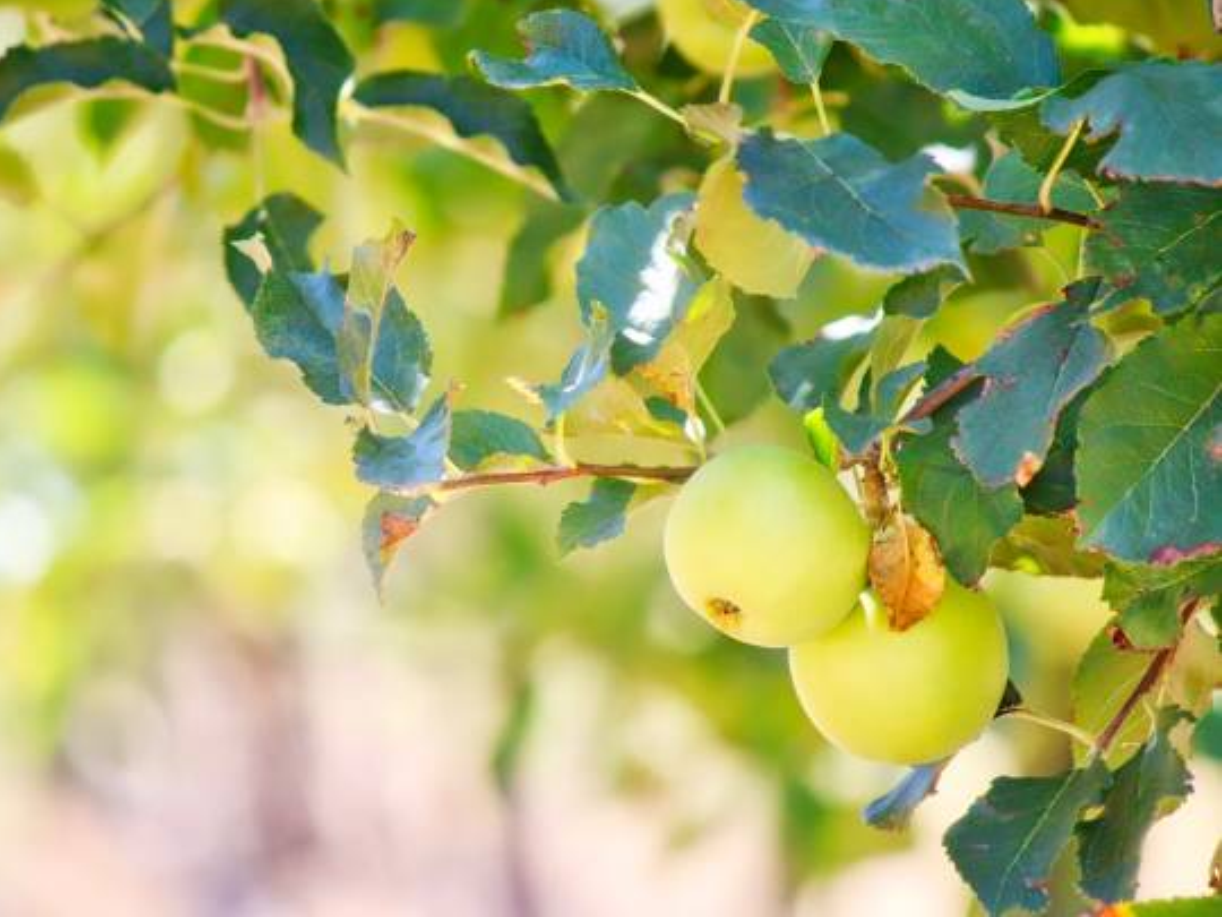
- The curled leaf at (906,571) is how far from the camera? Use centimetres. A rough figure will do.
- roughly 102cm
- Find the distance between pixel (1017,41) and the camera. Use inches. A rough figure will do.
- roughly 38in
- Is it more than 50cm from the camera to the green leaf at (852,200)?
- yes
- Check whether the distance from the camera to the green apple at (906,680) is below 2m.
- yes
